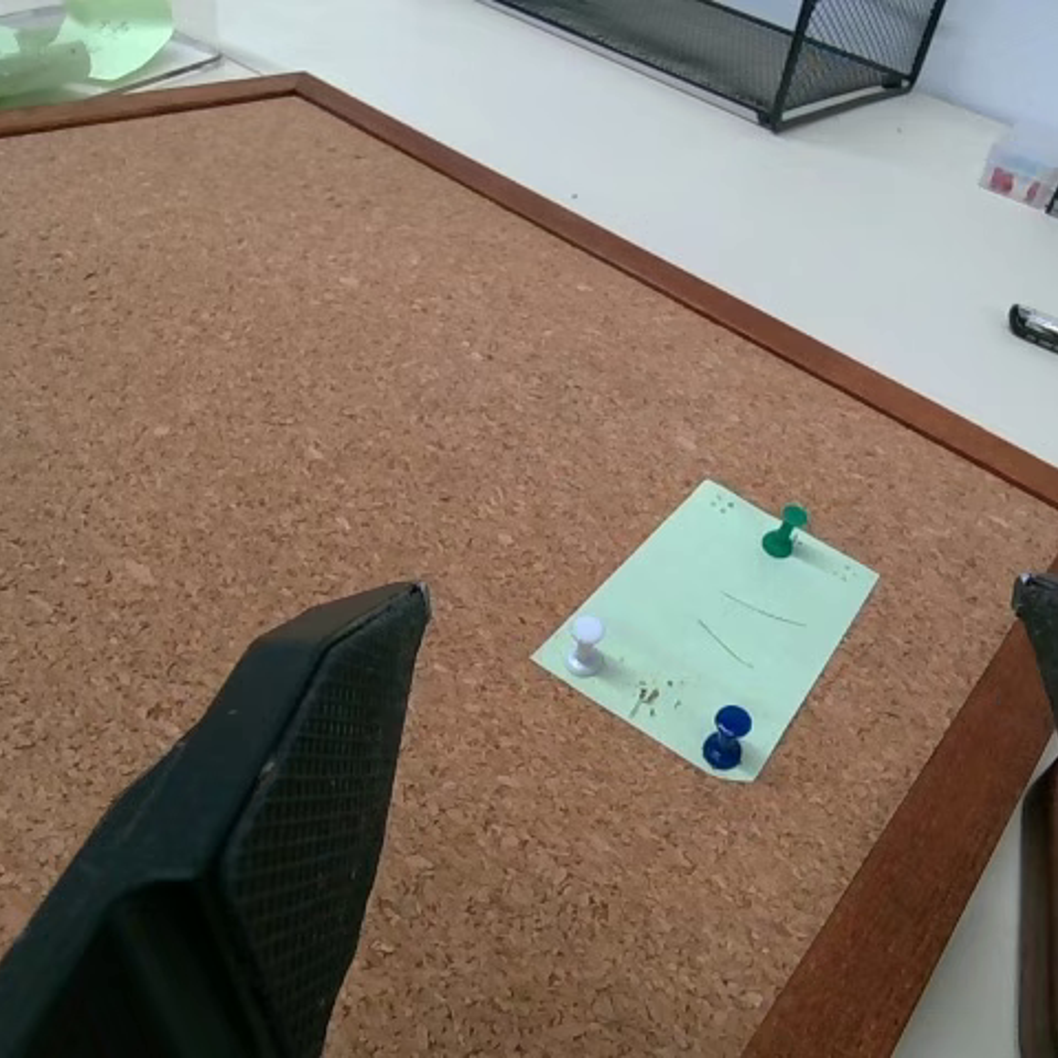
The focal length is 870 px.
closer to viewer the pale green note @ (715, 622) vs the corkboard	pale green note
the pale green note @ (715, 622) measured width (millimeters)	50
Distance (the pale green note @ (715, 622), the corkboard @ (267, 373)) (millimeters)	135
